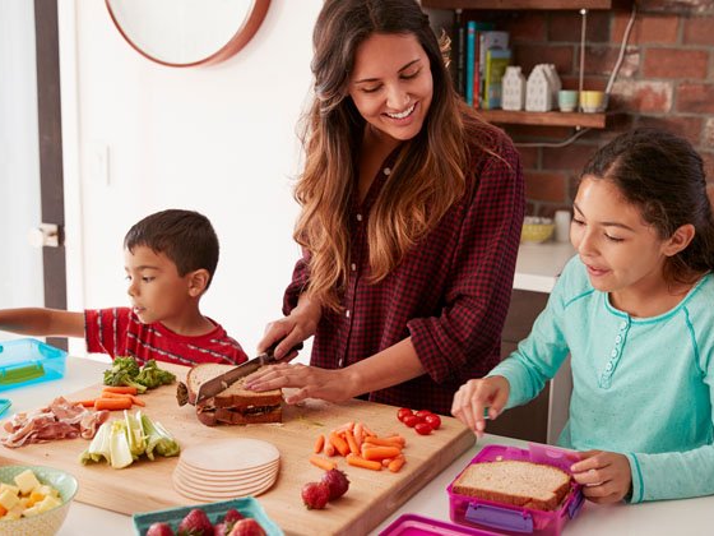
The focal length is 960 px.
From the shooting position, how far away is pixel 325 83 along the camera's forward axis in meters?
1.83

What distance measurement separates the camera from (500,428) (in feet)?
9.95

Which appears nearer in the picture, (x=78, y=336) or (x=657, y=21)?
(x=78, y=336)

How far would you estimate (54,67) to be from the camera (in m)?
3.38

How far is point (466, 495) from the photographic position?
1338 mm

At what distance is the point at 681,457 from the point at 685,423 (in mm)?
172

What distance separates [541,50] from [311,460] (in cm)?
221

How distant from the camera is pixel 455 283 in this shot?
73.7 inches

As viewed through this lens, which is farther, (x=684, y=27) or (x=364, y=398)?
(x=684, y=27)

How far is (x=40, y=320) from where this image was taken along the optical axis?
2.15m

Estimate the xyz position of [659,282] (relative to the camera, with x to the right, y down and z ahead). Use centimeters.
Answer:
(51, 2, 162)

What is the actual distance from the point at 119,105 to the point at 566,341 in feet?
6.76

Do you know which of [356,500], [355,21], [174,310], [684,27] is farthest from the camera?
[684,27]

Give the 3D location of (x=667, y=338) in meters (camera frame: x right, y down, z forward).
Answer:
(0.51, 0.12, 1.57)

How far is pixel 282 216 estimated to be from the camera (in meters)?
3.05

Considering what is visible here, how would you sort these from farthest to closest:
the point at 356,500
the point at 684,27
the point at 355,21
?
the point at 684,27, the point at 355,21, the point at 356,500

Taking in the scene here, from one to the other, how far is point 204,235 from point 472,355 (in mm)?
655

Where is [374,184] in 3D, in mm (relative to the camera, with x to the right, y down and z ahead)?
(35, -169, 1955)

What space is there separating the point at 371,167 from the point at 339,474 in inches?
32.7

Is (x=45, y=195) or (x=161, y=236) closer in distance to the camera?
(x=161, y=236)

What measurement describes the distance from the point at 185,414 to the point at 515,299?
143 centimetres

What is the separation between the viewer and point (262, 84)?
301 cm

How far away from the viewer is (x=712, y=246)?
1591mm
